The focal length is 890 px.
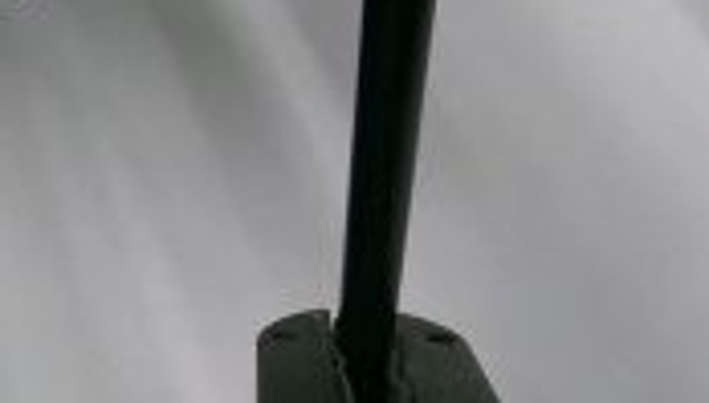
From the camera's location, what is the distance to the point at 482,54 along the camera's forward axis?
9.21 inches

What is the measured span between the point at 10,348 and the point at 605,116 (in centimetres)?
14.8

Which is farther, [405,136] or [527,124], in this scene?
[527,124]

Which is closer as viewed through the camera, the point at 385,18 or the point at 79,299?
the point at 385,18

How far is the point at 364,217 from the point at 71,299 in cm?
12.8

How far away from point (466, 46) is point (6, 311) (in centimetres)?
13.2

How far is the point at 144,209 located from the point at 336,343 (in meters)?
0.12

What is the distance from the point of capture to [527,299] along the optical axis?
7.49 inches

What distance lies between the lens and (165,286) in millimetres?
197

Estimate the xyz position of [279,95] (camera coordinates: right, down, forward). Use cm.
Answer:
(-2.0, -2.7, 23.1)

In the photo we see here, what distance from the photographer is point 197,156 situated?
8.66 inches

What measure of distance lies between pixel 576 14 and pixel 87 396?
0.508ft

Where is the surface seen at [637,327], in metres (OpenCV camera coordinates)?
(0.057, 0.026, 0.185)

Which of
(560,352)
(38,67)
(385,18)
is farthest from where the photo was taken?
(38,67)

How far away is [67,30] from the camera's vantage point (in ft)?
0.82

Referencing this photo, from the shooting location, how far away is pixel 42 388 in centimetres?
18.3

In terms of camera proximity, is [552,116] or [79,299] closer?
[79,299]

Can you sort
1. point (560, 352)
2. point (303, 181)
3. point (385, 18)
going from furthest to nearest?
point (303, 181) → point (560, 352) → point (385, 18)

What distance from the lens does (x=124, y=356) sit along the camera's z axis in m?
0.19

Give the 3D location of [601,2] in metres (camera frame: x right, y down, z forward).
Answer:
(0.062, -0.050, 0.242)

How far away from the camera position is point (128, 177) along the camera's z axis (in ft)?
0.71

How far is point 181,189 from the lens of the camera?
21.4 cm

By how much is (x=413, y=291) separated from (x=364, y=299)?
0.333ft
